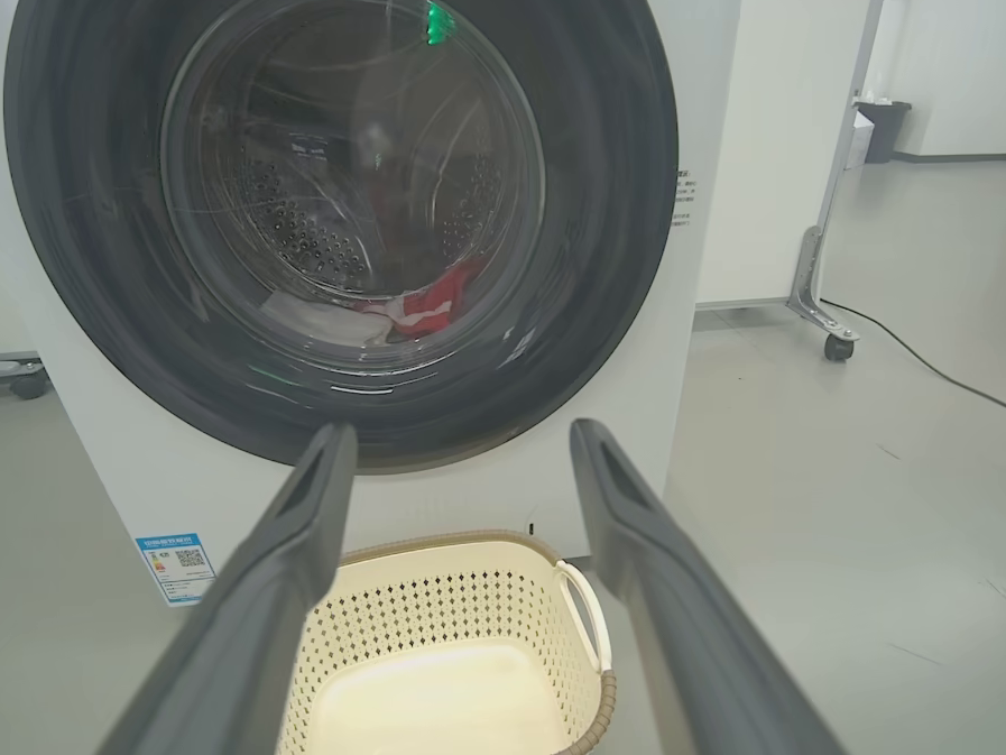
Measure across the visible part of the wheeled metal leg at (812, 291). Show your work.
Physical span ≈ 23.2 cm
Edges: (799, 254), (837, 361)
Span in the image = sqrt((837 - 799)^2 + (361 - 254)^2) = 114 px
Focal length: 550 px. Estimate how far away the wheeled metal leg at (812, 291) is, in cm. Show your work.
Depth = focal length * physical span / span in the image = 550 * 23.2 / 114 = 111.9 cm
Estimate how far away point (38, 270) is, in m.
0.416
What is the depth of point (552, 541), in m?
0.622
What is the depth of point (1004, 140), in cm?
254.3
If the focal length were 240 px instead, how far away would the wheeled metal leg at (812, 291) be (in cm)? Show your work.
Depth = focal length * physical span / span in the image = 240 * 23.2 / 114 = 48.8 cm
